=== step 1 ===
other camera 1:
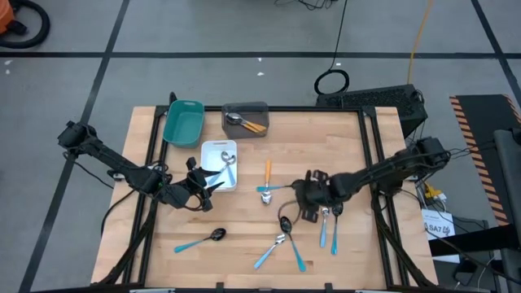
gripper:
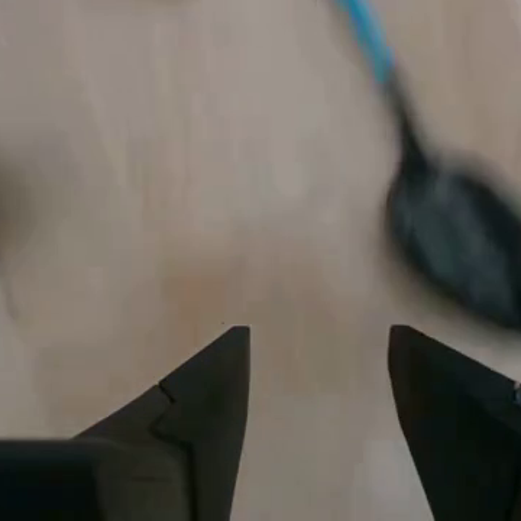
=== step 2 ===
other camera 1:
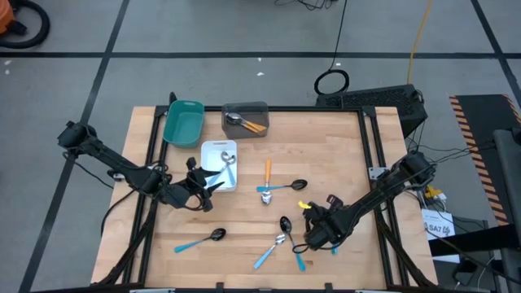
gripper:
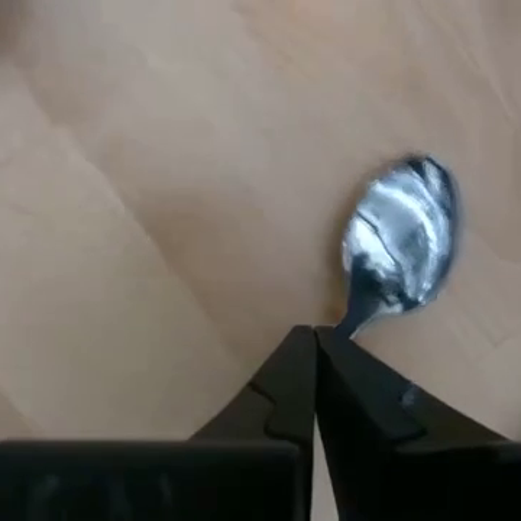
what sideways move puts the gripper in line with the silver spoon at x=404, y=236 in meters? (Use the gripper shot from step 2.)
Approximately 0.020 m to the right.
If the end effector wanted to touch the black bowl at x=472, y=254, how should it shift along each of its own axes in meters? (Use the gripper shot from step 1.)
0.045 m to the right, 0.012 m up and 0.027 m forward, gripper frame.
